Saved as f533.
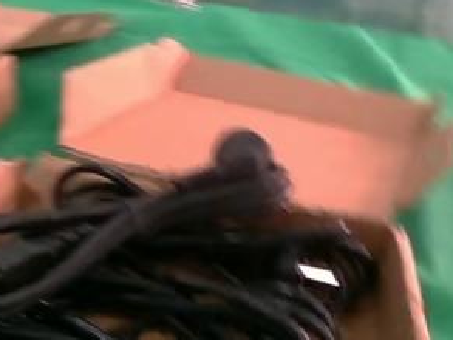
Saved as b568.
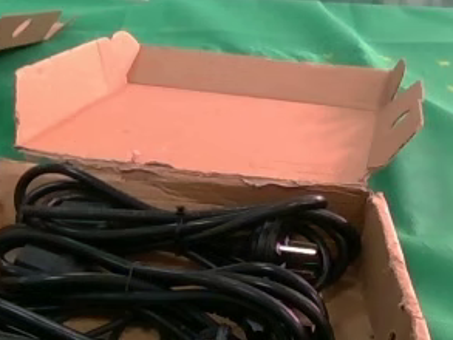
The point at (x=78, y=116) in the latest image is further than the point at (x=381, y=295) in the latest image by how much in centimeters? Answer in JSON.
{"result_cm": 17.9}
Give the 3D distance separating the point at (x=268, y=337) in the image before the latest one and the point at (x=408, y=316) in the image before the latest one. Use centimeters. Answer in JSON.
{"result_cm": 6.9}
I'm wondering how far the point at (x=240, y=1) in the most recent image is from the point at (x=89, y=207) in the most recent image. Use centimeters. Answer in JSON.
{"result_cm": 46.0}
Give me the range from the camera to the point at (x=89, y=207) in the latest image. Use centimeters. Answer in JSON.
{"result_cm": 34.9}
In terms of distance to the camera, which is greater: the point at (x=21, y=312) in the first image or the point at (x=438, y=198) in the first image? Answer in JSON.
{"result": "point at (x=438, y=198) in the first image"}
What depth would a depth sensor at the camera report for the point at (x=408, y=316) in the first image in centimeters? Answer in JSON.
{"result_cm": 28.8}
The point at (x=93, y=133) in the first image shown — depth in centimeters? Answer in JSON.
{"result_cm": 46.1}
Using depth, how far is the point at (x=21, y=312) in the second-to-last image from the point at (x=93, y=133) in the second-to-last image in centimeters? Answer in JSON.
{"result_cm": 17.8}
